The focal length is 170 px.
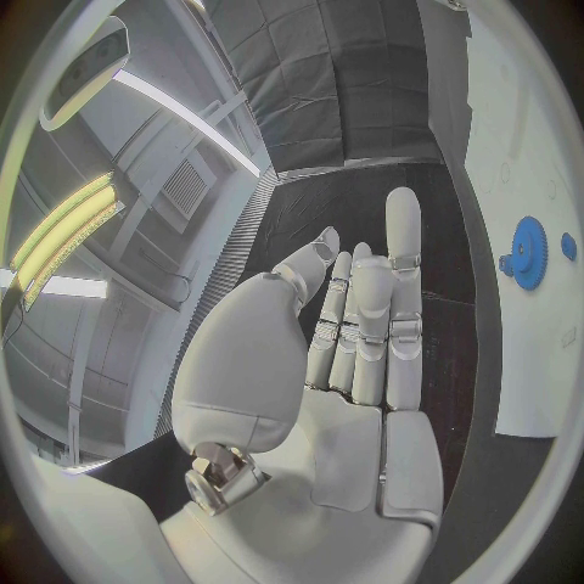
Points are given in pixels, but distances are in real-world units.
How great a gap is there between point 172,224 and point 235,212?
0.76 metres

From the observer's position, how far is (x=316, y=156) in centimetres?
109.6

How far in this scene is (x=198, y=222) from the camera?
5.722ft

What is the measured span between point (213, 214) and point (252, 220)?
821 mm

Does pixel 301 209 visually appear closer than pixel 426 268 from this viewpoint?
No

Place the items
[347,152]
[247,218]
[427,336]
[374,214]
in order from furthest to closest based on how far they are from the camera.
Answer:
[247,218] → [347,152] → [374,214] → [427,336]

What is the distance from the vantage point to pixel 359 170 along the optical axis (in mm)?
1009

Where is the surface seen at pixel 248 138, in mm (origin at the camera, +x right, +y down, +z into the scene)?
(-709, -1924, 2073)

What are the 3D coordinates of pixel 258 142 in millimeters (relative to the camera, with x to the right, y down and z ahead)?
(-570, -1902, 2165)

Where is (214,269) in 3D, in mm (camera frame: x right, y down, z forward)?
(-677, -159, 1296)

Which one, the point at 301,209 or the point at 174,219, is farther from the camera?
the point at 174,219

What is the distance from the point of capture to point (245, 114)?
1.91 m

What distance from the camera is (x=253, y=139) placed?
213.2cm

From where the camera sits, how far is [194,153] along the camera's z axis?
1459mm

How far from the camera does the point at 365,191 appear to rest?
91.2cm

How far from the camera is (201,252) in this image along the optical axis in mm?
1531

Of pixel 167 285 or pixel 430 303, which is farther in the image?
pixel 167 285

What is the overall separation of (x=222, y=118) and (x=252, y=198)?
112.4 cm

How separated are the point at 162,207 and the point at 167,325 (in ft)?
3.29

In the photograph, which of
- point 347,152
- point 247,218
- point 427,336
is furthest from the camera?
point 247,218

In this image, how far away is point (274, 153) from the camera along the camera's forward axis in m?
1.20

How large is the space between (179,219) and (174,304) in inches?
31.89

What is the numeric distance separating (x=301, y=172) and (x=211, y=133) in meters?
0.88
